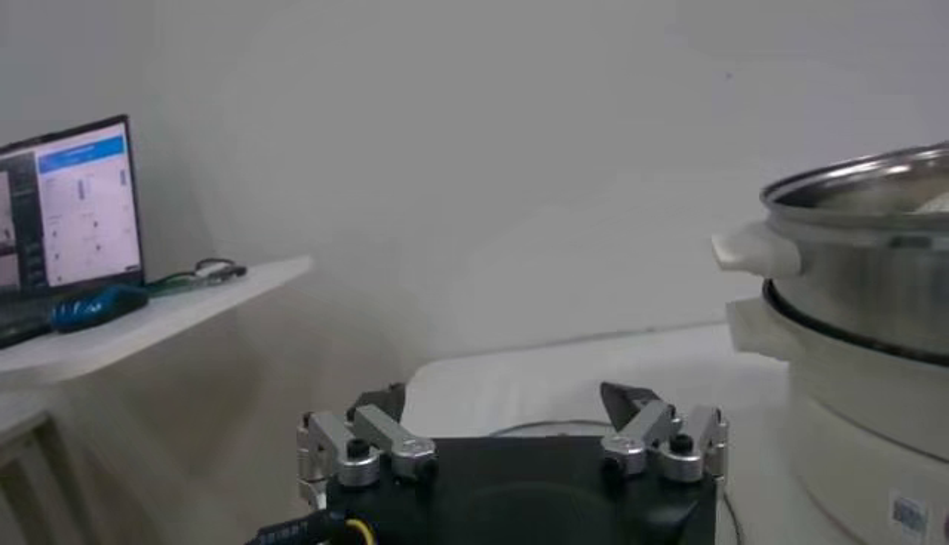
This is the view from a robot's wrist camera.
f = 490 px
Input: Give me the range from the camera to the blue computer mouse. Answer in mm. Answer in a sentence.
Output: The estimated depth of the blue computer mouse from the camera is 477 millimetres.
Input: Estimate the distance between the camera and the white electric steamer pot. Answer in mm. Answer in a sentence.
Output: The white electric steamer pot lies at roughly 257 millimetres from the camera.
